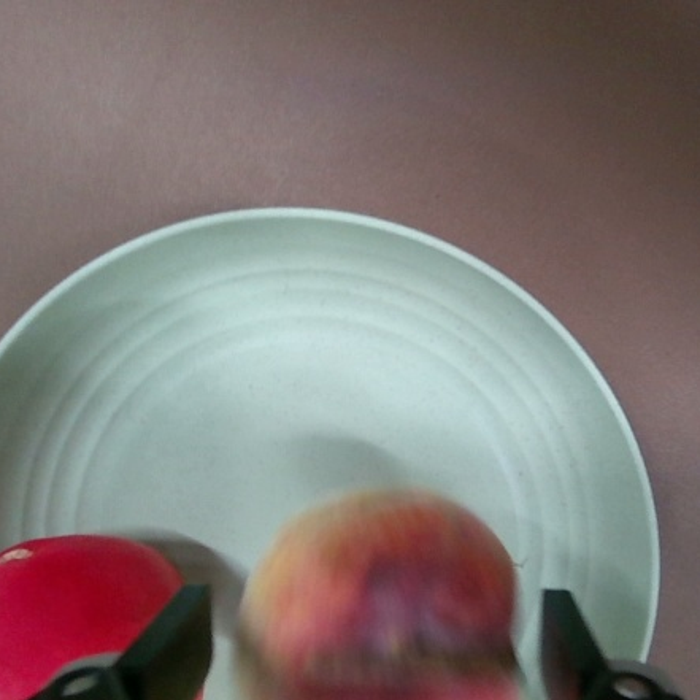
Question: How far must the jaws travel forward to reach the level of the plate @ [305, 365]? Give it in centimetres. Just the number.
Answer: 4.8

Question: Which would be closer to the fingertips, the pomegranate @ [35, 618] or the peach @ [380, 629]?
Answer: peach

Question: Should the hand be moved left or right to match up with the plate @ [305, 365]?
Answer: left

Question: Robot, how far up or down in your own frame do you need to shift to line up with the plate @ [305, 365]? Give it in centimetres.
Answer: 6.0 up

